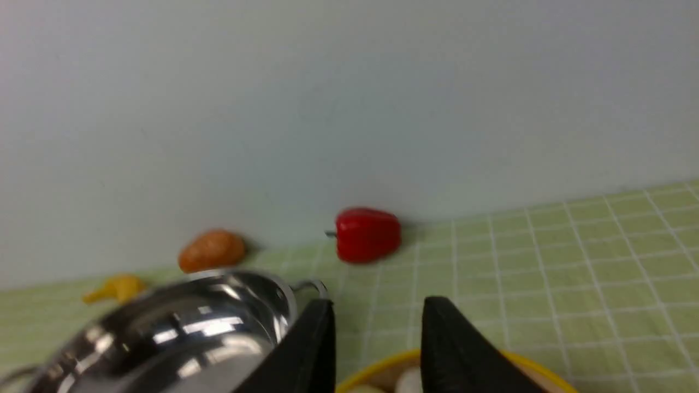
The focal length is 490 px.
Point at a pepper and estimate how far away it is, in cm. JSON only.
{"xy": [367, 227], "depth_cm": 63.3}
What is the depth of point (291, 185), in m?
0.70
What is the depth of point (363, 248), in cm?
64.1
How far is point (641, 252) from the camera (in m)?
0.54
